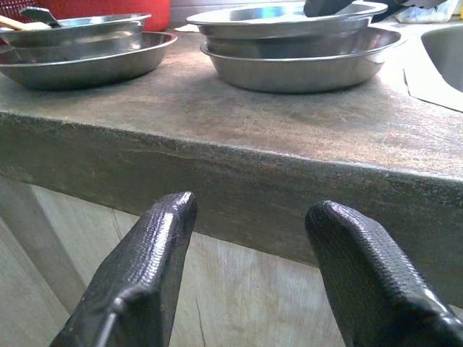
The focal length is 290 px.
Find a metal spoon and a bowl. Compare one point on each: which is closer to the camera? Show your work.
Metal spoon: pixel (37, 14), depth ≈ 21.8 cm
Bowl: pixel (335, 61), depth ≈ 19.1 cm
Depths: 19.1 < 21.8
Answer: bowl
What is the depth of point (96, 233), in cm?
32.6
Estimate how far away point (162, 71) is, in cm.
30.5
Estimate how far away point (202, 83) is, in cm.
26.0
